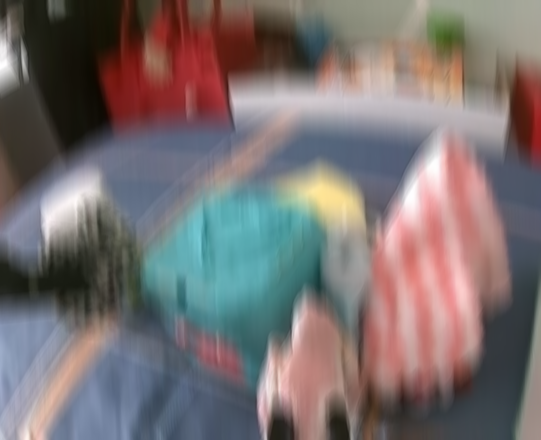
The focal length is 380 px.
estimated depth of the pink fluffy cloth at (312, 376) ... 10.7 centimetres.
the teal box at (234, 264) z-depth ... 16.9 centimetres.
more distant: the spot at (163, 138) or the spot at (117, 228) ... The spot at (163, 138).
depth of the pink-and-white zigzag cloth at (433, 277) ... 18.1 centimetres.
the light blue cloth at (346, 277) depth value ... 17.9 centimetres.
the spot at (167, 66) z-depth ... 62.0 centimetres.
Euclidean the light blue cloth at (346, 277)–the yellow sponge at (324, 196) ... 12.0 centimetres.
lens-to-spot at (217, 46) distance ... 55.7 centimetres.
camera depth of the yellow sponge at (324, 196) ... 28.9 centimetres.
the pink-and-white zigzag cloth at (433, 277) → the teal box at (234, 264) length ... 10.0 centimetres.
